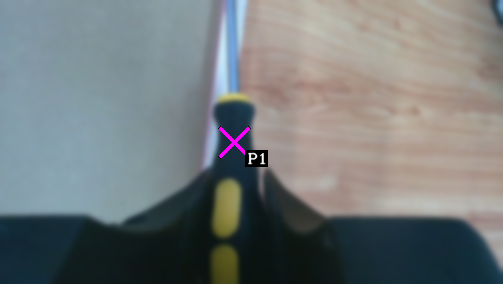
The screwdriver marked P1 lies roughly 3.7 centimeters from the fingertips.
